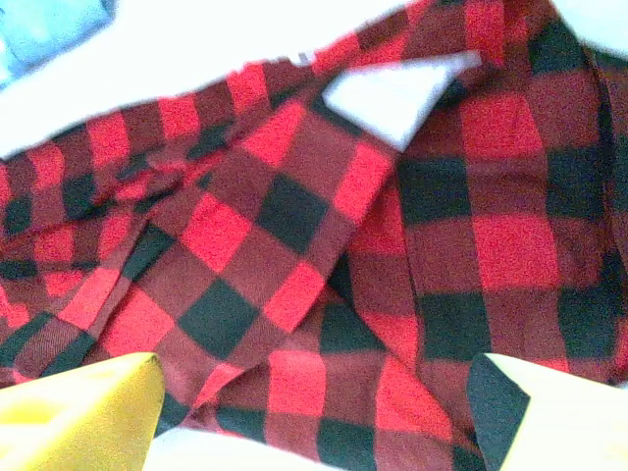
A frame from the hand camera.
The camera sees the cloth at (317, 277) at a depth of 8.9 inches.
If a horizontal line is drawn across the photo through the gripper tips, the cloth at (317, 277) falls above it.
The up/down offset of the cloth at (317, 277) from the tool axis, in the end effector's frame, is 2.0 inches down.
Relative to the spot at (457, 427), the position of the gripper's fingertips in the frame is higher.
